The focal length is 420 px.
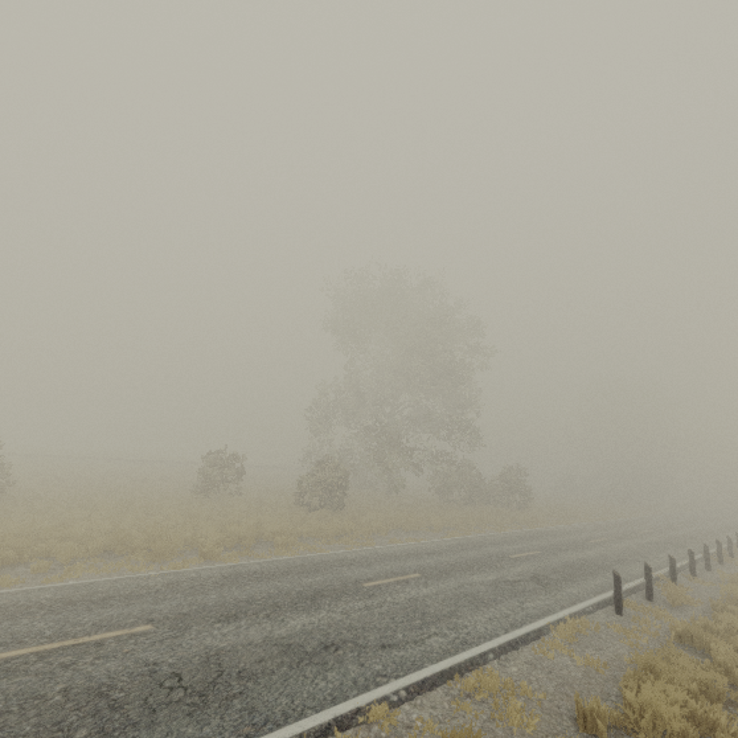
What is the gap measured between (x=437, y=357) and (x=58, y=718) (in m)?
28.1

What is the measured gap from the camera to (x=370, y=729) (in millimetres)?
5975

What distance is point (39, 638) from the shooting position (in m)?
7.12

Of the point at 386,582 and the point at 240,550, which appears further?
the point at 240,550

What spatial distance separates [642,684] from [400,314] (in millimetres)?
29837

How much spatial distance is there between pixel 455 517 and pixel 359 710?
2063 centimetres

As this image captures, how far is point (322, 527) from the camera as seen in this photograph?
18.8 metres

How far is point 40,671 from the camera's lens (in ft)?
20.4

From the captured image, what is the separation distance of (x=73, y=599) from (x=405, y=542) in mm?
12516

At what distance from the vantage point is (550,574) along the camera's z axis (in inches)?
558

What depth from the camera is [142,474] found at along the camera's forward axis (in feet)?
114

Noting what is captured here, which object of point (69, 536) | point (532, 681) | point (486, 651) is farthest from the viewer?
point (69, 536)

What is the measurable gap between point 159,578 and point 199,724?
6.08 meters

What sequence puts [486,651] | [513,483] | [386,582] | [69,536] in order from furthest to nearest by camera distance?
[513,483], [69,536], [386,582], [486,651]

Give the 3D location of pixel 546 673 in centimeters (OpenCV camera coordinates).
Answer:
(327, 557, 802)

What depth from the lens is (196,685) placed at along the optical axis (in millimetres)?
6260

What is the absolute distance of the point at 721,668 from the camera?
8369 mm

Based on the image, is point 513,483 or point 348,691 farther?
point 513,483

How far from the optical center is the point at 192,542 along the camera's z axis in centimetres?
1474

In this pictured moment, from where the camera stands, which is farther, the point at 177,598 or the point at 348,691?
the point at 177,598
